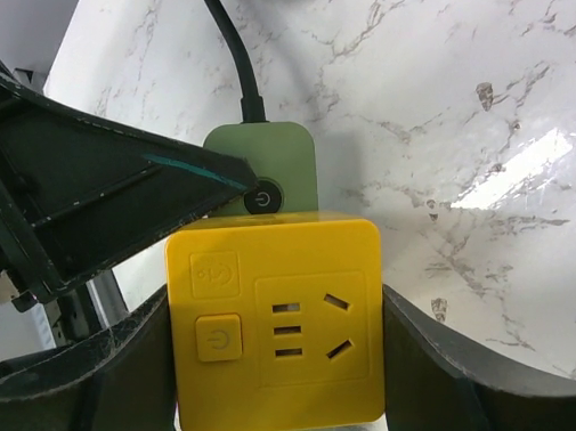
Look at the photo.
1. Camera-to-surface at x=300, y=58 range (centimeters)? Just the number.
22.3
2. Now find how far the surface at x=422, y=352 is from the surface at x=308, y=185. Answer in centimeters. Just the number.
10.4
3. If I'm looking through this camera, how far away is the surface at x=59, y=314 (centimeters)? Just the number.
37.6
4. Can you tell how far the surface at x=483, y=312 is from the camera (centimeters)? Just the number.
17.0
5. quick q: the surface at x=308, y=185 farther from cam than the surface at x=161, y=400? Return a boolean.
true
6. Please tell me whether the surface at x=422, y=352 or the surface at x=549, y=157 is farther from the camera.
surface at x=549, y=157
